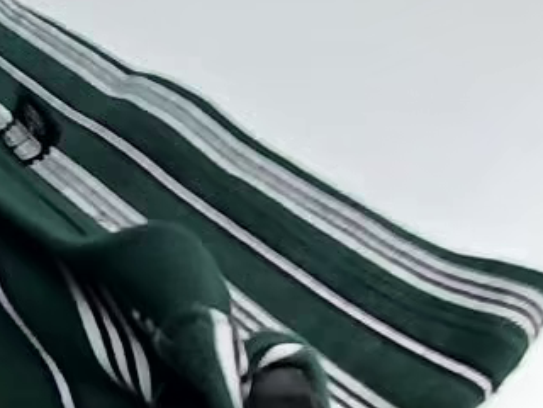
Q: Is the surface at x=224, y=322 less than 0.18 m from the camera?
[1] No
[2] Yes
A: [2]
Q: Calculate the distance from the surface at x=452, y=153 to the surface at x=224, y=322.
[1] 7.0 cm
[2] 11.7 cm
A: [2]
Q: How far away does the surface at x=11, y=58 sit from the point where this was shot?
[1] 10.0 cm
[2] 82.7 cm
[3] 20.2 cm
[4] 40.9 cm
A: [3]
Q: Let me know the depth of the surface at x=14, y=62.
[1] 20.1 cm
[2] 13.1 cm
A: [1]
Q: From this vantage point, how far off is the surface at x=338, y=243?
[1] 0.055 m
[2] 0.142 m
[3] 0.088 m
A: [2]
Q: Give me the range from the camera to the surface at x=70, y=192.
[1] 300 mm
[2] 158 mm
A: [2]
